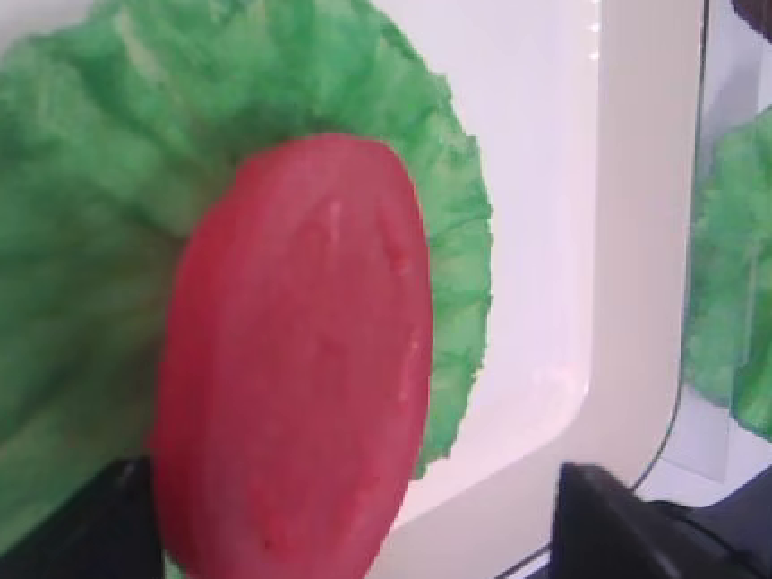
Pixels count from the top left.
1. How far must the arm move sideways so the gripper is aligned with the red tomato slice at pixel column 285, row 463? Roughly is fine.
left 1 cm
